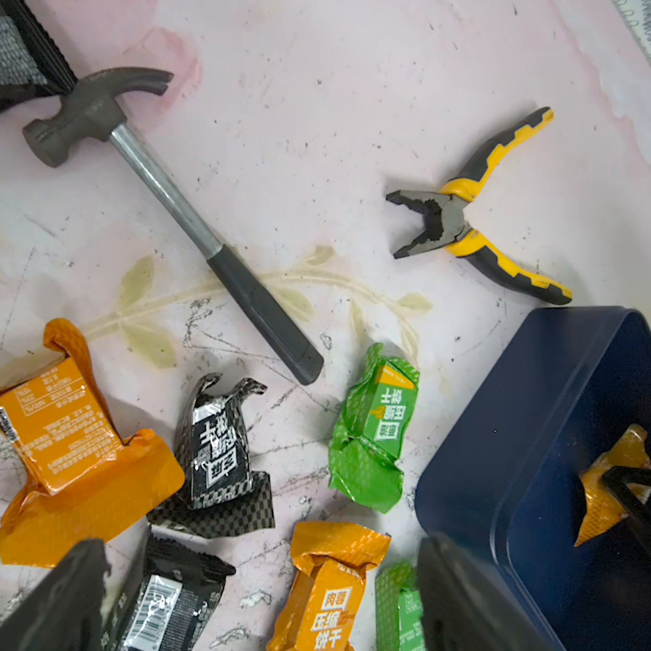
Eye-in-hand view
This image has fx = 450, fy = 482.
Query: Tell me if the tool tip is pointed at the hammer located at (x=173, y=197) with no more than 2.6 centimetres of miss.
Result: no
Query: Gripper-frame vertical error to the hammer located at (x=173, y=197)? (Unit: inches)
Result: up: 1.6 inches
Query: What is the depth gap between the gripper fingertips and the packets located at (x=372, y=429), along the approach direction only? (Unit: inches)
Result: about 4.8 inches
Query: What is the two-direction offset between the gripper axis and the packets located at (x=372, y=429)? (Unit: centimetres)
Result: right: 5.8 centimetres, down: 7.1 centimetres
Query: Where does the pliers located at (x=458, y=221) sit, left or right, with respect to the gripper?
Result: right
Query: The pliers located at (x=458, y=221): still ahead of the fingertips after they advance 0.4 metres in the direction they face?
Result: no
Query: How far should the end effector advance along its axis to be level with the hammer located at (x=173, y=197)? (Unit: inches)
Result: about 5.4 inches
